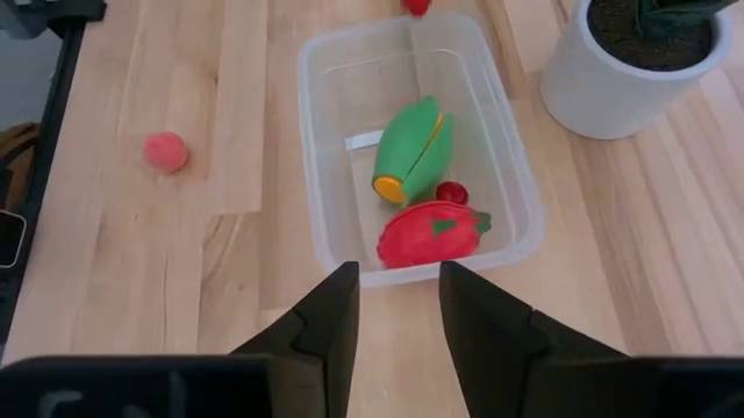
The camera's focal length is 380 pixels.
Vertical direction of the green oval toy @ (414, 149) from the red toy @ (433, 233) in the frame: up
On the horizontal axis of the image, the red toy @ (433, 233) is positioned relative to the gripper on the right.
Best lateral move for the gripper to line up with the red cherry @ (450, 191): right.
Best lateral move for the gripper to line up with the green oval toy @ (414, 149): right.
